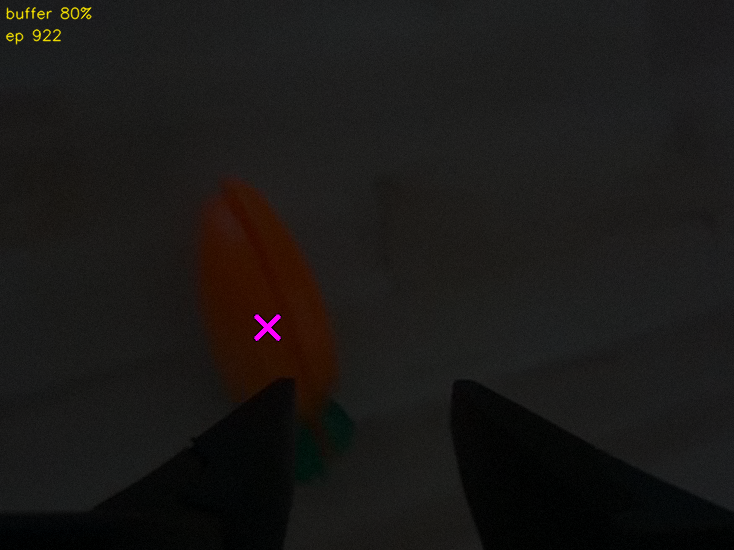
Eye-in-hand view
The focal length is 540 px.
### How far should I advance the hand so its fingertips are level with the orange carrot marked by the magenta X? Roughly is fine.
About 43 mm.

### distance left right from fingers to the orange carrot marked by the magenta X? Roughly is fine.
Left by 27 mm.

